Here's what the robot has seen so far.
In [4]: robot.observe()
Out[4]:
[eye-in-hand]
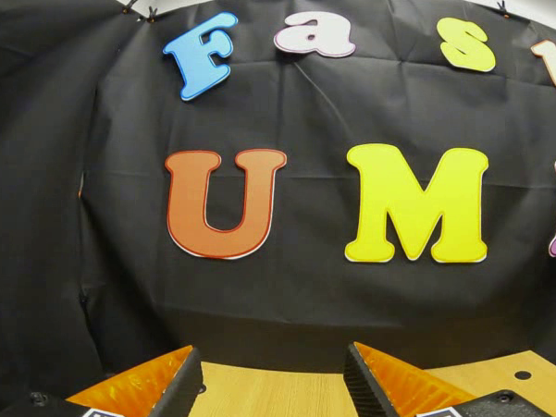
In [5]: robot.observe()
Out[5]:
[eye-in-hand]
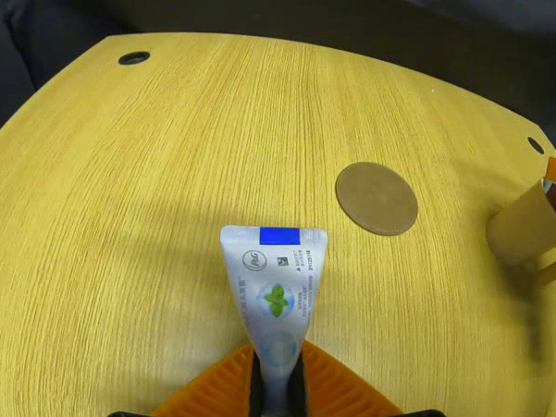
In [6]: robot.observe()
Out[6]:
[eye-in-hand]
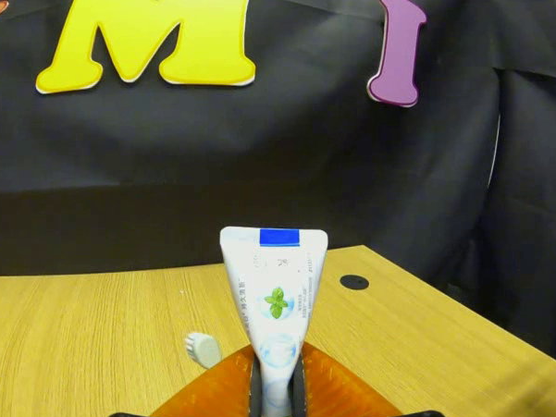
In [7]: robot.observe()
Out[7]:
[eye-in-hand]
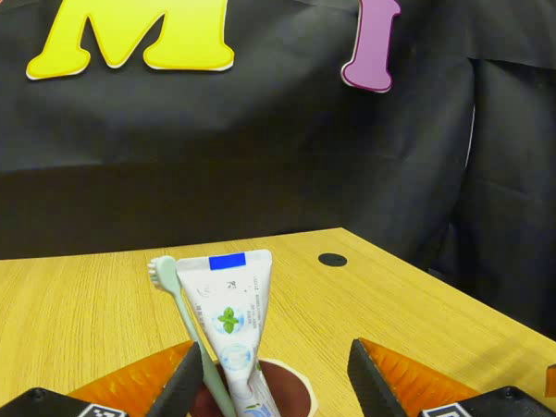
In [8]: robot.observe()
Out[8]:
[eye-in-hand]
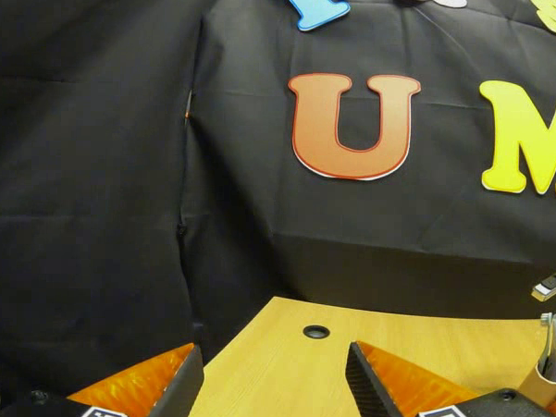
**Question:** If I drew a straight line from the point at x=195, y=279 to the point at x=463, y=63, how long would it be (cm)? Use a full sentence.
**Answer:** Between the point at x=195, y=279 and the point at x=463, y=63, the distance is 89.3 centimetres.

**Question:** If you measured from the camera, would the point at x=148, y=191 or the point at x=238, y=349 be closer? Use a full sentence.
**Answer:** The nearer to the camera, of the point at x=148, y=191 and the point at x=238, y=349, is the point at x=238, y=349.

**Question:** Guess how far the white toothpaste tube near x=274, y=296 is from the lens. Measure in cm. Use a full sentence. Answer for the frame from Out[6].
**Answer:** The range from the camera to the white toothpaste tube near x=274, y=296 is 11.0 centimetres.

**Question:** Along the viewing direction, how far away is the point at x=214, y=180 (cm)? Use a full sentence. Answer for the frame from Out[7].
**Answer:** From the lens, the point at x=214, y=180 is about 50.5 centimetres away.

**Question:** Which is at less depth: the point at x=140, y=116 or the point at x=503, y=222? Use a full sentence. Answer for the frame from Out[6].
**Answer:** The point at x=140, y=116 and the point at x=503, y=222 differ in depth, and the closer of them is the point at x=140, y=116.

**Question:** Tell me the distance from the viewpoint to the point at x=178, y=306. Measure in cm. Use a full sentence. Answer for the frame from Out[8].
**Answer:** As far as I can tell, the point at x=178, y=306 is 69.3 centimetres from the camera.

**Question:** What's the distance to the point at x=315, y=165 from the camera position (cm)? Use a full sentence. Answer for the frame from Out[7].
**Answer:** The camera depth at the point at x=315, y=165 is 58.3 centimetres.

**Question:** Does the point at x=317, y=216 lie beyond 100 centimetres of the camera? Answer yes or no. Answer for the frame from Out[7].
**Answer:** no

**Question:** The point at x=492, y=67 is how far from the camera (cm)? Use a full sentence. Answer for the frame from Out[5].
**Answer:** The distance between the lens and the point at x=492, y=67 is 45.0 centimetres.

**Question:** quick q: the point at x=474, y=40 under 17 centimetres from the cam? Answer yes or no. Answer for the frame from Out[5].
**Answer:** no

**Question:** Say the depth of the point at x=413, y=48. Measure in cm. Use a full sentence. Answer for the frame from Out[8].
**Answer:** Measured from the camera, the point at x=413, y=48 is 55.9 centimetres away.

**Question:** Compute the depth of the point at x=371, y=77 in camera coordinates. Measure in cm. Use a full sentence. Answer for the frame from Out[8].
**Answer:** The range from the camera to the point at x=371, y=77 is 59.4 centimetres.

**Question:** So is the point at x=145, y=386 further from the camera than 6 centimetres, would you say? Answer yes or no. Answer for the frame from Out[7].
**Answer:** yes

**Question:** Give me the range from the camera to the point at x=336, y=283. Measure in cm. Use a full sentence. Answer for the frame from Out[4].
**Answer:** The point at x=336, y=283 sits 58.9 centimetres from the camera.

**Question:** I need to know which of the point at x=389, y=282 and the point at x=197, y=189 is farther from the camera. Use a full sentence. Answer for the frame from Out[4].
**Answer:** Between the point at x=389, y=282 and the point at x=197, y=189, the greater distance from the camera belongs to the point at x=197, y=189.

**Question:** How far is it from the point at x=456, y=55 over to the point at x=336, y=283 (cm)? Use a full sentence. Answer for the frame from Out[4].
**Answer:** The direct distance between the point at x=456, y=55 and the point at x=336, y=283 works out to 76.4 centimetres.

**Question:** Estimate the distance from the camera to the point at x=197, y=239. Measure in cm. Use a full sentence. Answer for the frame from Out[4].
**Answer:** The distance between the camera and the point at x=197, y=239 comes out to 65.5 centimetres.

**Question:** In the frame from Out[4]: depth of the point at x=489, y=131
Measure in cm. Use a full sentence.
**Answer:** The point at x=489, y=131 appears at a camera distance of 54.7 centimetres.

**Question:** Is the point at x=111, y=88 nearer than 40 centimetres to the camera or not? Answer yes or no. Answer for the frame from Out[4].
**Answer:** no

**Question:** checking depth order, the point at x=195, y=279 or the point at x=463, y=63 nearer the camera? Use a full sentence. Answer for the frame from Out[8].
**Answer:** In the comparison between the point at x=195, y=279 and the point at x=463, y=63, the closer to the camera is the point at x=463, y=63.

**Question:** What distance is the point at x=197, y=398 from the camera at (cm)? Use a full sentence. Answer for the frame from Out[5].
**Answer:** Seen from the camera, the point at x=197, y=398 lies at a depth of 7.4 centimetres.

